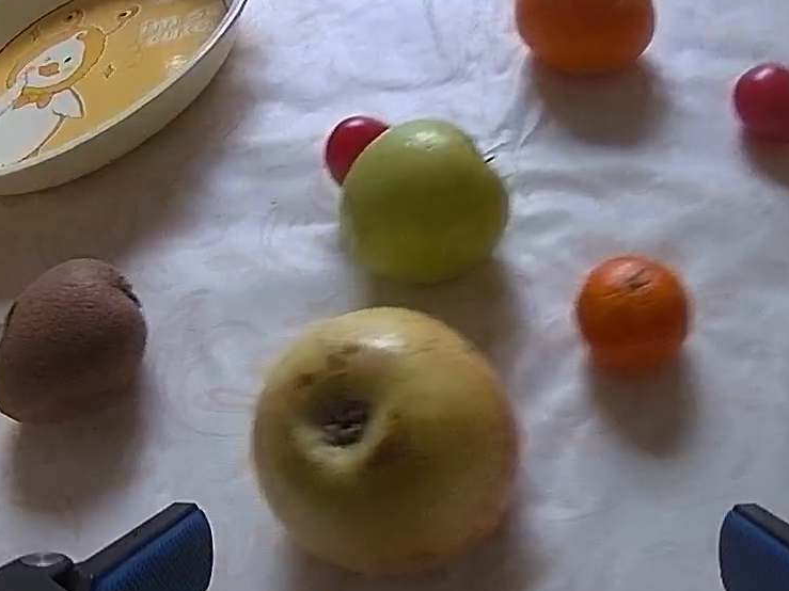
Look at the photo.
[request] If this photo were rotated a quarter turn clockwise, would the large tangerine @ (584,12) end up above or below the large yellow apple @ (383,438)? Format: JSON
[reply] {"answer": "below"}
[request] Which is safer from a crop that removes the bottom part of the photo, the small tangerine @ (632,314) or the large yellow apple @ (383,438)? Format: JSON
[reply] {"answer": "the small tangerine"}
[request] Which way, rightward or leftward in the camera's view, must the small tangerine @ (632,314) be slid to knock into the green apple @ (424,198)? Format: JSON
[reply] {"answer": "leftward"}
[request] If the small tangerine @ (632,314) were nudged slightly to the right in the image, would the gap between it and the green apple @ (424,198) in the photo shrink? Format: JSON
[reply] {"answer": "no"}
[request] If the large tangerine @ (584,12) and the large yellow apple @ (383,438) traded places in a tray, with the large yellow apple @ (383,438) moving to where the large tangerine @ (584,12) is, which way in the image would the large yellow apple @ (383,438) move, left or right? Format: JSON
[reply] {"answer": "right"}
